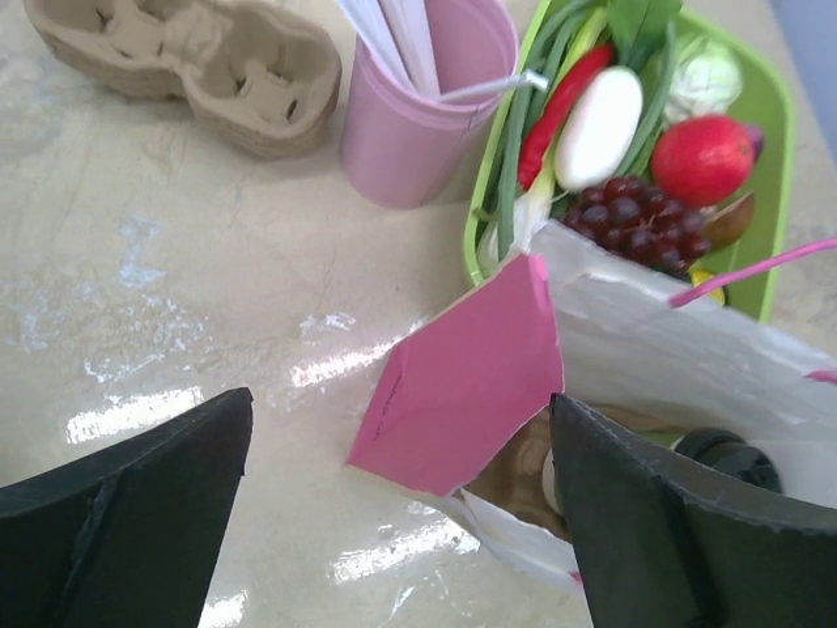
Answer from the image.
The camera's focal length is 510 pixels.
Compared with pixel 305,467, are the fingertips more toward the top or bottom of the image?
Top
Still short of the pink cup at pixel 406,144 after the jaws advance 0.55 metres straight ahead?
No
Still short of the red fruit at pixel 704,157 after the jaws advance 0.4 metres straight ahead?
No
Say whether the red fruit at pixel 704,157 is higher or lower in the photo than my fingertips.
Higher
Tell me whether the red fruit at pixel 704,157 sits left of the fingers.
No
